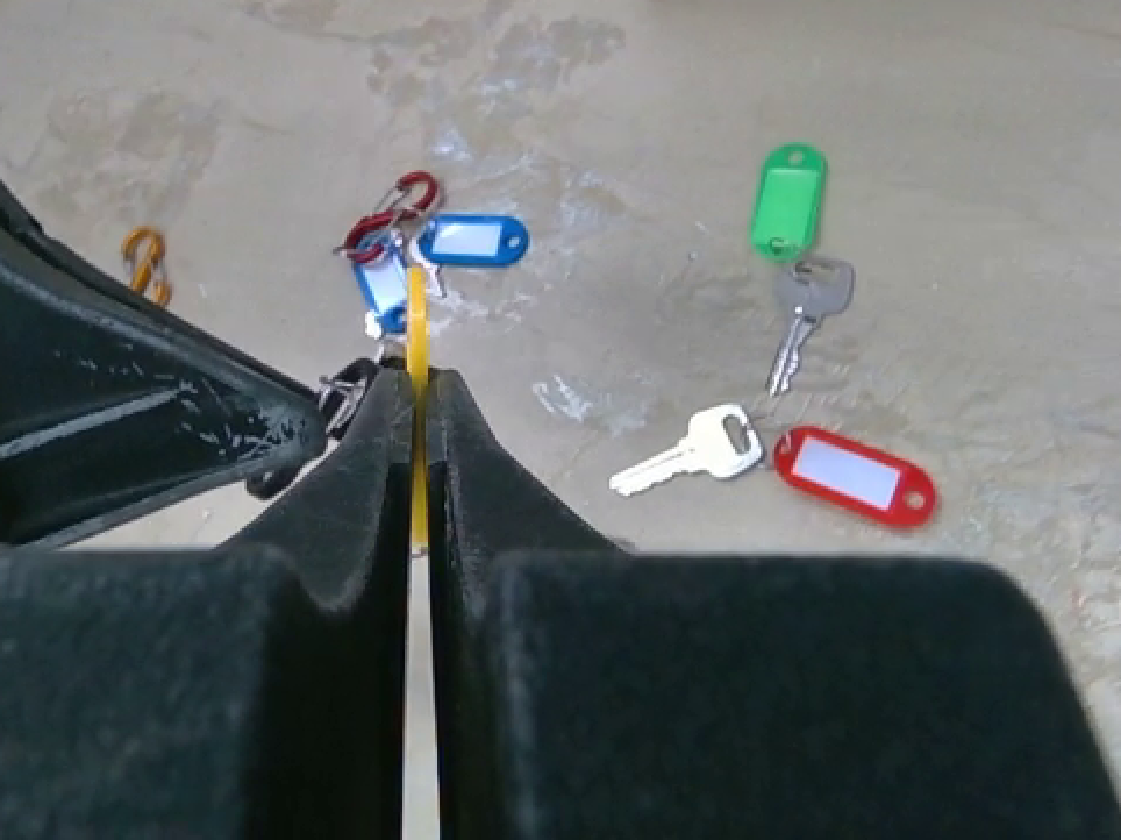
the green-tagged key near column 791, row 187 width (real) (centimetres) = 2.1
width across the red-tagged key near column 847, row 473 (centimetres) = 2.0
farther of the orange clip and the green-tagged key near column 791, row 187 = orange clip
